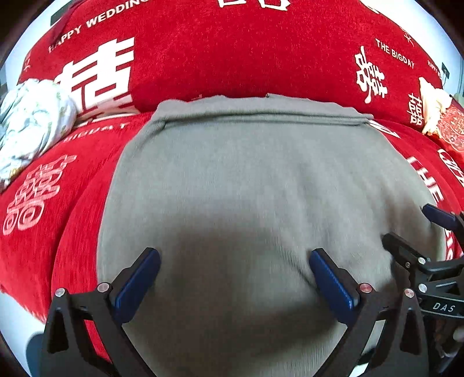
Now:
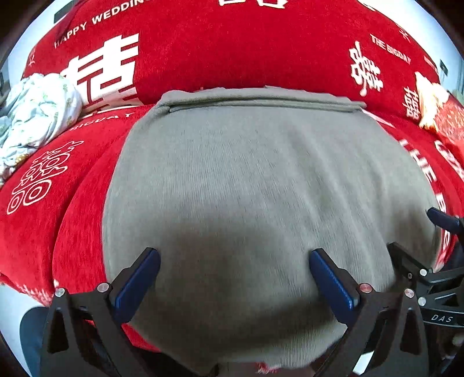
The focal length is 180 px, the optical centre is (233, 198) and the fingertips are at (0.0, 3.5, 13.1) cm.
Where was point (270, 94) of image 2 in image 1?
[273, 109]
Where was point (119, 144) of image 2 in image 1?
[114, 161]
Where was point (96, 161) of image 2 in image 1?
[90, 180]
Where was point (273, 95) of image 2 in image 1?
[276, 110]
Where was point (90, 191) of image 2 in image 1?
[85, 212]
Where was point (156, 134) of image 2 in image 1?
[151, 151]
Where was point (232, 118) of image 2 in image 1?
[232, 134]
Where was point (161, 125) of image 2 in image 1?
[156, 142]
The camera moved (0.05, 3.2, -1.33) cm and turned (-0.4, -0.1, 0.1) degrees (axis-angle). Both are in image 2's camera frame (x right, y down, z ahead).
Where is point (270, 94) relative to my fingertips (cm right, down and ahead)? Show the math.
Same point in image 1: (273, 109)
Lens distortion: too large to triangulate
Estimated depth ≈ 24.5 cm
Right of the camera ≈ 5.9 cm
Down from the camera ≈ -16.4 cm
From the fingertips = (right, down, depth) − fingertips = (5.9, -16.4, 24.5) − (0.0, 3.5, 13.1) = (5.9, -19.9, 11.4) cm
Between the fingers? no
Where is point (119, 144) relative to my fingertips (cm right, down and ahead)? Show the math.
Same point in image 1: (114, 161)
Lens distortion: too large to triangulate
Estimated depth ≈ 21.4 cm
Right of the camera ≈ -16.5 cm
Down from the camera ≈ -7.8 cm
From the fingertips = (right, down, depth) − fingertips = (-16.5, -7.8, 21.4) − (0.0, 3.5, 13.1) = (-16.5, -11.3, 8.3) cm
Between the fingers? no
